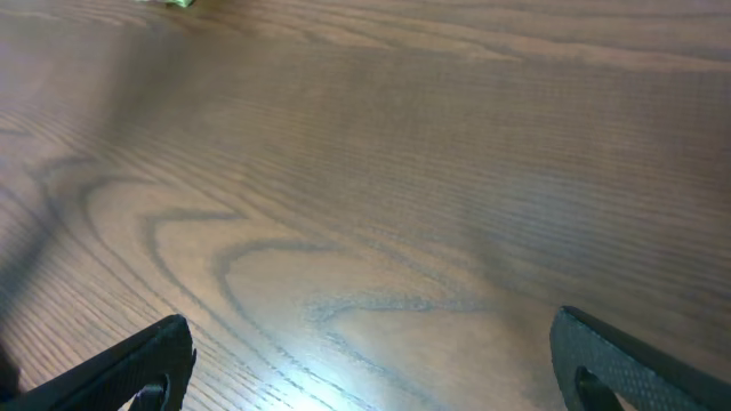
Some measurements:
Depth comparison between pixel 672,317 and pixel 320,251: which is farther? pixel 320,251
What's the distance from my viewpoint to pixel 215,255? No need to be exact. 30cm
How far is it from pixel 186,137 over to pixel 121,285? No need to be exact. 15cm
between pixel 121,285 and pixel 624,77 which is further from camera pixel 121,285
